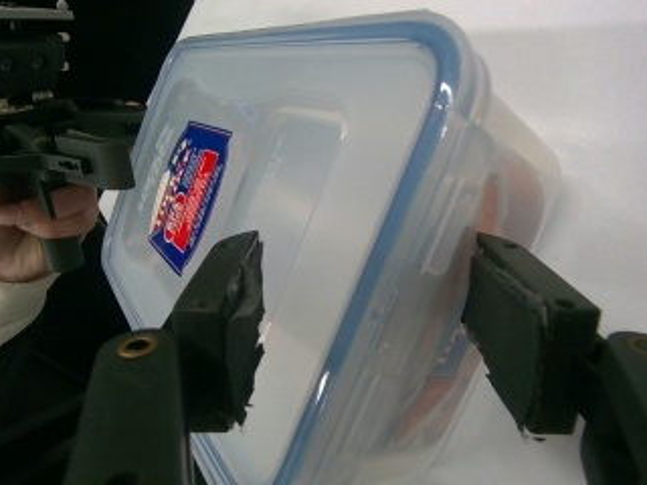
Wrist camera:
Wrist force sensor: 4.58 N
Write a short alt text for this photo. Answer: A gripper's black jaws straddle a clear lidded plastic box on a white surface.
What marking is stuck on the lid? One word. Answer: Label
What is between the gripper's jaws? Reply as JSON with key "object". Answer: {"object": "clear plastic container"}
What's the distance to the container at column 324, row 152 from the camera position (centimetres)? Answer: 11.3
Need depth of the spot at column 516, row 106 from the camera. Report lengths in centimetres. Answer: 15.8
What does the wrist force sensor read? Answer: 4.58 N
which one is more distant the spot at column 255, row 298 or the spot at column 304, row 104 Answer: spot at column 304, row 104
